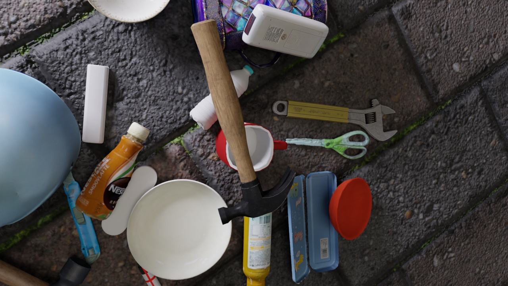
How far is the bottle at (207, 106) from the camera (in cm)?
64.6
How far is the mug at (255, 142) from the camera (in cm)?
64.1
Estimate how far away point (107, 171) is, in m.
0.578
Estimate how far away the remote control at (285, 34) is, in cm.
56.5
